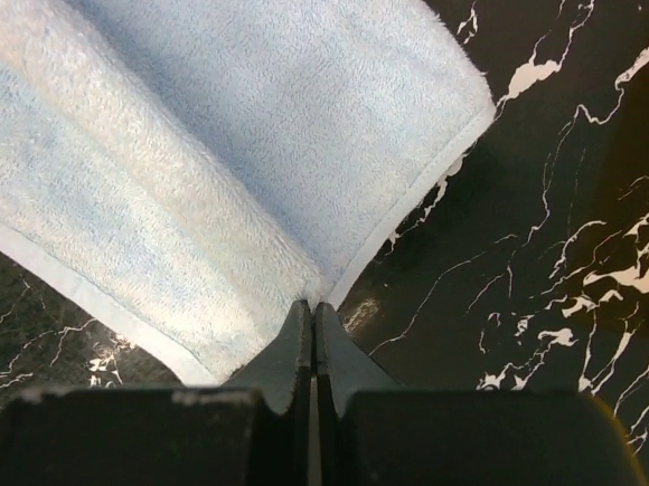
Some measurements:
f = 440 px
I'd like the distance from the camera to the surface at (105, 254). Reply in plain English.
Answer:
The depth of the surface at (105, 254) is 0.174m.
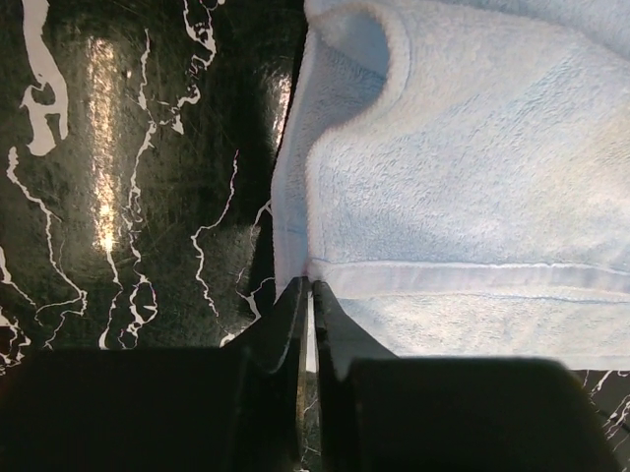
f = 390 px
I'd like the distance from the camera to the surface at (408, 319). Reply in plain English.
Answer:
The depth of the surface at (408, 319) is 0.211m.
